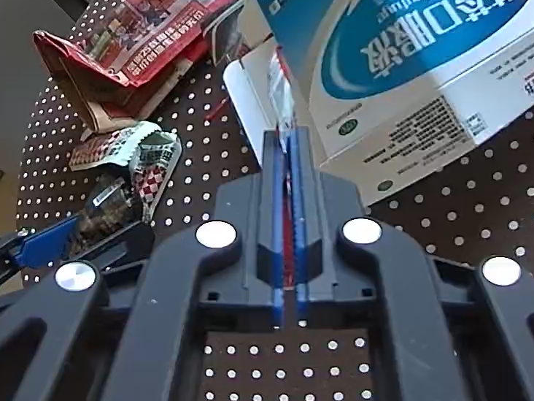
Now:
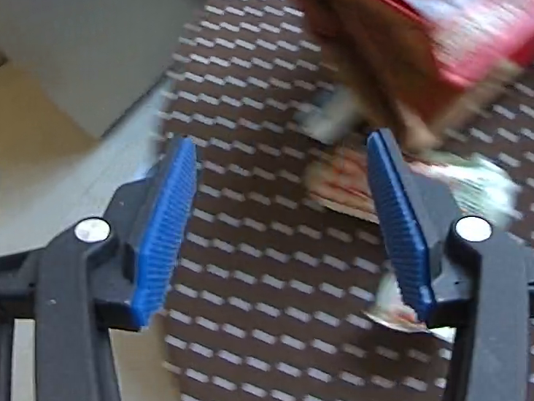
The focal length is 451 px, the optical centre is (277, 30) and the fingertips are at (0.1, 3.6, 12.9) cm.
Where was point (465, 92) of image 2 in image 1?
[154, 89]
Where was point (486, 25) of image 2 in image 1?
[165, 40]
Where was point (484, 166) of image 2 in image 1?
[162, 134]
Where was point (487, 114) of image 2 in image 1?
[177, 99]
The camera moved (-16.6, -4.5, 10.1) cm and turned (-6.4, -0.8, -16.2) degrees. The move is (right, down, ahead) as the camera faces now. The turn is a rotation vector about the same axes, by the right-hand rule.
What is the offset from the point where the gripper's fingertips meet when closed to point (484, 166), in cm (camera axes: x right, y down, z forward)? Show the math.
In image 1: (162, 134)
Lens distortion: too large to triangulate
Estimated depth ≈ 16.7 cm
Right of the camera ≈ 8.6 cm
Down from the camera ≈ 5.7 cm
From the fingertips = (right, down, depth) - fingertips = (8.6, 5.7, 16.7) - (0.1, 3.6, 12.9) = (8.5, 2.1, 3.8) cm
Between the fingers? no
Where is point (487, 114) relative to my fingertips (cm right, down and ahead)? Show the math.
In image 1: (177, 99)
Lens distortion: too large to triangulate
Estimated depth ≈ 18.9 cm
Right of the camera ≈ 9.7 cm
Down from the camera ≈ 3.9 cm
From the fingertips = (right, down, depth) - fingertips = (9.7, 3.9, 18.9) - (0.1, 3.6, 12.9) = (9.6, 0.3, 6.0) cm
Between the fingers? no
